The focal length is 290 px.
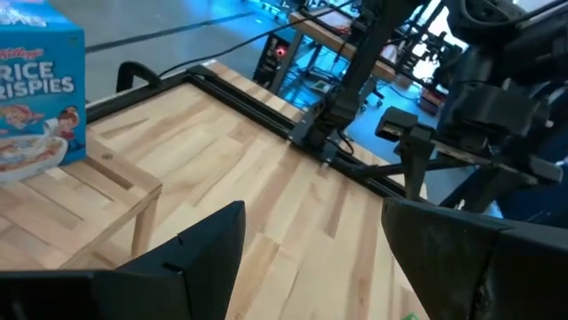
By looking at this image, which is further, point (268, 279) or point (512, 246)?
point (268, 279)

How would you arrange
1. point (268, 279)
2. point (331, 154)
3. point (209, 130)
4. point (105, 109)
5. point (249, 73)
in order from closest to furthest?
point (268, 279), point (105, 109), point (209, 130), point (331, 154), point (249, 73)

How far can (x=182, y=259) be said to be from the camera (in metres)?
0.063

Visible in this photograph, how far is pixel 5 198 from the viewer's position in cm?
20.8

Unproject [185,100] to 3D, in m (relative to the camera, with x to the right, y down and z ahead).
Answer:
(-0.247, -0.153, 0.697)

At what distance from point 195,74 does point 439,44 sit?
246.5 cm

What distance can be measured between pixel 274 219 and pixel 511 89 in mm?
398

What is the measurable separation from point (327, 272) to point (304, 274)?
4.7cm

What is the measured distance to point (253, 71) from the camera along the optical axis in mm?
3125

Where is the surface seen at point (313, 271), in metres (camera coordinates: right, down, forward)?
(0.046, 0.185, 0.490)

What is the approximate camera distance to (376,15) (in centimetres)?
55.8

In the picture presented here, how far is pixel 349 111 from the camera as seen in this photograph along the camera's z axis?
65.4cm

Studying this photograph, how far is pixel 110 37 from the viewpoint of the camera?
2.446 meters

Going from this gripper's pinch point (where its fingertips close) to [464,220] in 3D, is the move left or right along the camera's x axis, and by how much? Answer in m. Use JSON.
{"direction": "right", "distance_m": 0.035}

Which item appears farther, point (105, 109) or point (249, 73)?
point (249, 73)

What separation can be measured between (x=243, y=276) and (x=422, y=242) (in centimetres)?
39.5

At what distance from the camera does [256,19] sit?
455.2 cm

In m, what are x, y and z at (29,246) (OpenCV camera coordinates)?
(-0.175, 0.057, 0.194)

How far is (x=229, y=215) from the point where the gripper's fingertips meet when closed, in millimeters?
34

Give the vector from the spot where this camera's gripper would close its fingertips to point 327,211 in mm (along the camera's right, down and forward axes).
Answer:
(76, 83, 504)

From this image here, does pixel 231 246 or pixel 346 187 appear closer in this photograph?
pixel 231 246

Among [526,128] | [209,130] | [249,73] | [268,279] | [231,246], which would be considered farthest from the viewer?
[249,73]

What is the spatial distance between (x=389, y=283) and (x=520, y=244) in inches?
21.69

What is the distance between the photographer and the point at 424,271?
80 mm

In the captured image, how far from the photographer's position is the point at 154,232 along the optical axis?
425mm

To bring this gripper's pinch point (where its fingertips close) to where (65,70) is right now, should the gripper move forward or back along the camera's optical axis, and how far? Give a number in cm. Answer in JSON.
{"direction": "forward", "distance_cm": 8.5}

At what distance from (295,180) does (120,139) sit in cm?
35.6
